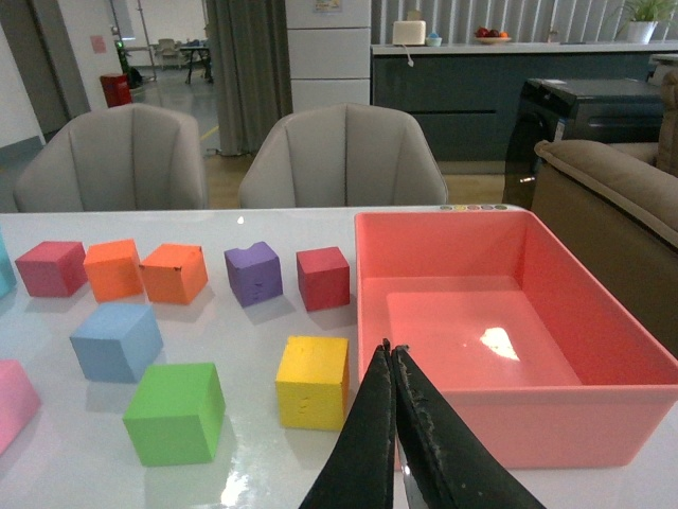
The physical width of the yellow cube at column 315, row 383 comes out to 6.3 cm.
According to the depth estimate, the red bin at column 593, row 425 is 32.2 cm from the camera.
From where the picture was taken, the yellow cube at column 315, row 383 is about 36.4 cm away.
